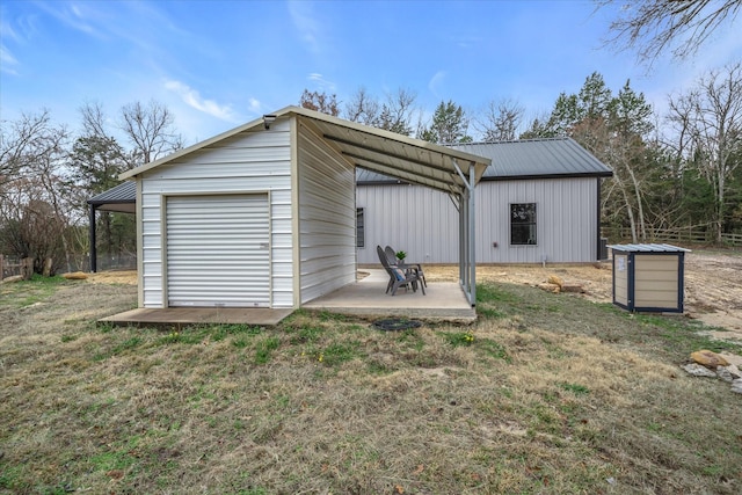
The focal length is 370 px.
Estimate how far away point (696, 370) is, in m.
3.205
